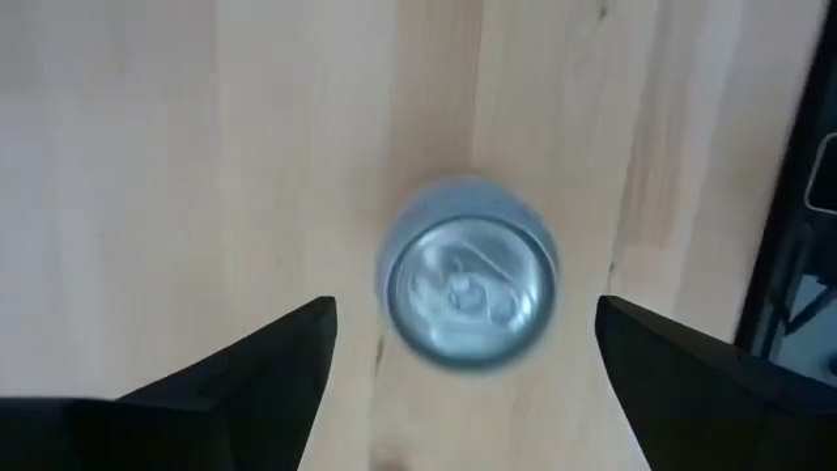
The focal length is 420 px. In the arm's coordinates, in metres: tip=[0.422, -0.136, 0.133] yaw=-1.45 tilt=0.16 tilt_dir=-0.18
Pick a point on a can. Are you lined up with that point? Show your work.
Can: at (466, 276)
Going straight down, the gripper lands at: (451, 285)
Error right in the picture ≈ 0.005 m
Error up in the picture ≈ 0.002 m
Picture right, in the arm's axes = (cos(yaw), sin(yaw)) = (cos(-1.45), sin(-1.45)) = (0.121, -0.993)
Picture up, in the arm's axes = (-sin(yaw), cos(yaw)) = (0.993, 0.121)
Move = error right · picture right + error up · picture up = 0.005 · (0.121, -0.993) + 0.002 · (0.993, 0.121) = (0.003, -0.005) m
New position = tip + move = (0.422, -0.136) + (0.003, -0.005) = (0.425, -0.141) m
Length of the move = √(0.003² + (-0.005)²) = 0.006 m
Lined up (within 0.02 m)? 0.006 < 0.02, so yes
